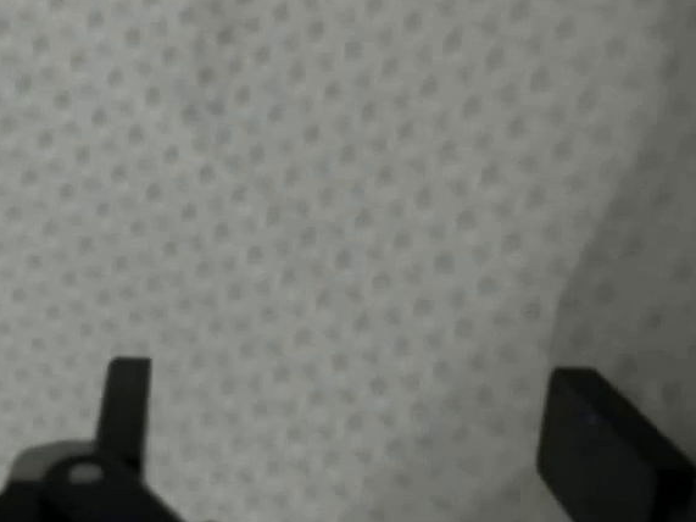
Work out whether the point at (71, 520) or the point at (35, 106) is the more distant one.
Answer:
the point at (35, 106)
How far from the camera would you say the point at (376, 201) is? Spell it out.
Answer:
nineteen centimetres
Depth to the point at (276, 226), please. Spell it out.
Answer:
nineteen centimetres
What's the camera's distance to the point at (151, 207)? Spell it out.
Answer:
nineteen centimetres
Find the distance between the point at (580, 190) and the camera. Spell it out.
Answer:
nineteen centimetres
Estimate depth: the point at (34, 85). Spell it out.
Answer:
nineteen centimetres
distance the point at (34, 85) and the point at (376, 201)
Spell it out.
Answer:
eight centimetres
